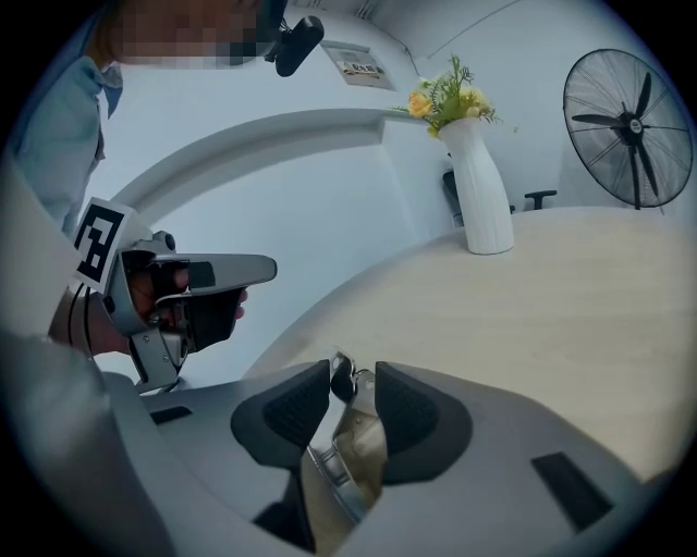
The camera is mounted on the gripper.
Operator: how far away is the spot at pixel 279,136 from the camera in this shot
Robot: 65.8 centimeters.
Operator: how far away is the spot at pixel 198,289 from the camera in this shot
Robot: 11.6 centimeters.
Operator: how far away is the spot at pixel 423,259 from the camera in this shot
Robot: 38.5 centimeters.
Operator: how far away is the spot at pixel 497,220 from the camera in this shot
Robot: 21.8 centimeters.
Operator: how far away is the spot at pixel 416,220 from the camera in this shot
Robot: 105.8 centimeters.
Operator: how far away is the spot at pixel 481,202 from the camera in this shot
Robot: 22.3 centimeters.
